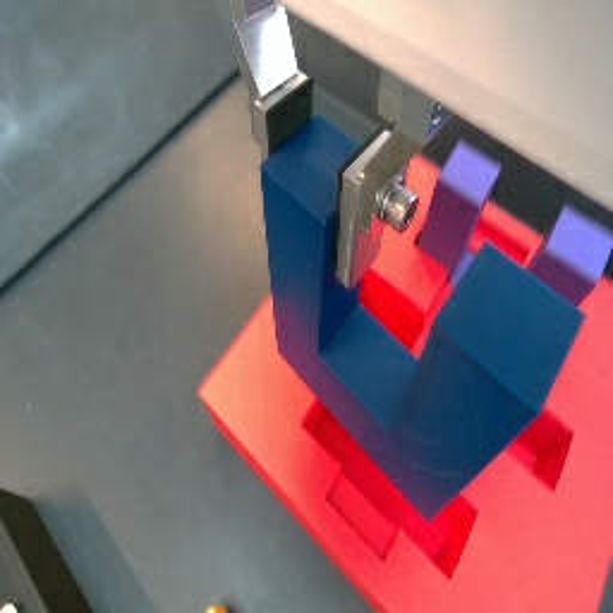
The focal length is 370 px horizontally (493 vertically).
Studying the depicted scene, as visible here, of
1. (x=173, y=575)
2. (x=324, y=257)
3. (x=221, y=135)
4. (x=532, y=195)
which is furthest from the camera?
(x=221, y=135)

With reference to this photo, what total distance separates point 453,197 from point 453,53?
18.6cm

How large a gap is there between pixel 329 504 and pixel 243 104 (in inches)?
13.90

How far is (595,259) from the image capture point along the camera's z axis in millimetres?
209

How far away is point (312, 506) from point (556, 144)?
0.626 ft

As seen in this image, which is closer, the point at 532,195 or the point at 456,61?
the point at 456,61

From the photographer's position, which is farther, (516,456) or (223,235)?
(223,235)

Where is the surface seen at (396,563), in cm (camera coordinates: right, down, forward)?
(5.3, 10.6, 20.2)

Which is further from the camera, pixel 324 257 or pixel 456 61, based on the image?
pixel 324 257

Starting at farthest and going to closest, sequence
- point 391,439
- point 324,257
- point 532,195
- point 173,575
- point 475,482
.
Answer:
point 532,195 → point 173,575 → point 475,482 → point 391,439 → point 324,257

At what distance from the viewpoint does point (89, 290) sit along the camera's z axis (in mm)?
344

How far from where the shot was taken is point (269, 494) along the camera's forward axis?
270mm

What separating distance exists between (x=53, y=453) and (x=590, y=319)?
400 mm

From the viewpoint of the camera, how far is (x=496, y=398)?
10.1 centimetres

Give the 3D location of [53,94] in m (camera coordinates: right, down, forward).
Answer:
(-0.239, -0.155, 0.360)

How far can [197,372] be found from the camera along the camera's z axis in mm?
308

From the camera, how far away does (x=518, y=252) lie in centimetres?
28.7

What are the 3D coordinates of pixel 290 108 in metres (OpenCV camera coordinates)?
(-0.003, -0.053, 0.135)

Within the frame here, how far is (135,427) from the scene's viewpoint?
292 mm

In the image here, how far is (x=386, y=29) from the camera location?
0.243 ft

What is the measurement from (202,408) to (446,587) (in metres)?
0.192

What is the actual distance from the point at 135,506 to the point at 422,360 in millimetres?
239

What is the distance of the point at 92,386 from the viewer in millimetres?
307
